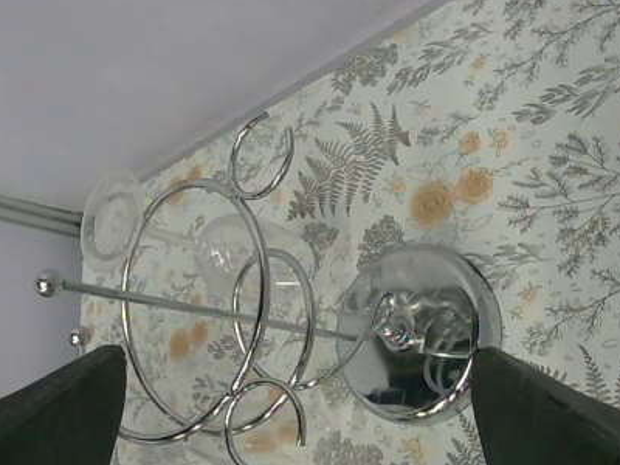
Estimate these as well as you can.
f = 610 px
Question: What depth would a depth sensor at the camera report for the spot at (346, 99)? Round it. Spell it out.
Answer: Sixty-two centimetres.

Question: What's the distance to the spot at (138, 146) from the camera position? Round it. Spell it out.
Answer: Seventy-nine centimetres.

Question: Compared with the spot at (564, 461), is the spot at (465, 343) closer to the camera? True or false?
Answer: False.

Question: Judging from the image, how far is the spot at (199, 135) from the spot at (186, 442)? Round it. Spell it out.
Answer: Thirty-seven centimetres.

